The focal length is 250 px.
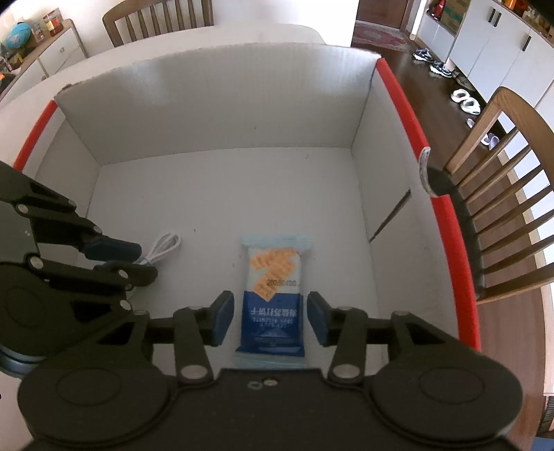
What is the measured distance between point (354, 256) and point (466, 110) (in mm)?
2053

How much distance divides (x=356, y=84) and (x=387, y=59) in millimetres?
2174

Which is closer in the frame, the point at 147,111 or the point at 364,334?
the point at 364,334

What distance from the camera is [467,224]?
1.805 ft

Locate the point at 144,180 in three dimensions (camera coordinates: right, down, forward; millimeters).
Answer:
(-123, -55, 228)

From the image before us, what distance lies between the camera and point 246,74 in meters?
0.164

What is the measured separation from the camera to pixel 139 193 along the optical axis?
0.222 meters

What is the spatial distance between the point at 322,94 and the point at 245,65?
0.064 meters

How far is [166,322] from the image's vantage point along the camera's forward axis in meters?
0.086

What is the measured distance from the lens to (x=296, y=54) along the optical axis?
0.148m

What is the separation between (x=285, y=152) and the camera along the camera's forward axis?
9.27 inches

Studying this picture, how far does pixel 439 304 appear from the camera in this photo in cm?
9.8

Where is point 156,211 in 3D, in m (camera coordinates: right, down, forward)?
(-0.102, -0.022, 0.215)

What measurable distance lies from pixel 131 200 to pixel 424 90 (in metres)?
2.088

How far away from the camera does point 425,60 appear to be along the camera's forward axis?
1596 mm

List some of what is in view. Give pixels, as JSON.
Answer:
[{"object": "coiled white cable", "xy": [166, 246]}]

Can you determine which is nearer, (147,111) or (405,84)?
(147,111)
